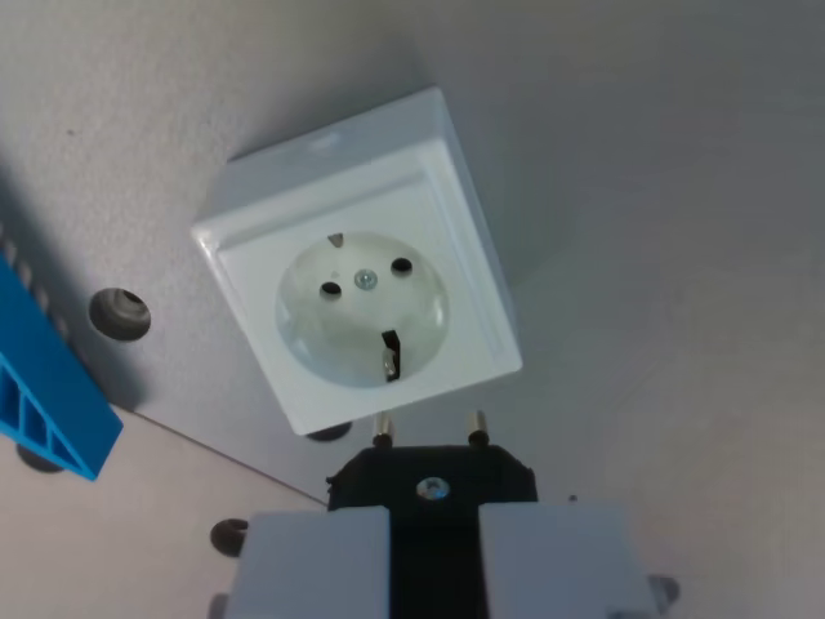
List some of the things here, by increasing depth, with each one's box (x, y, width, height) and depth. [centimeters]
- white power socket: [192, 89, 330, 346]; 19.1 cm
- blue plastic part: [0, 259, 122, 221]; 21.7 cm

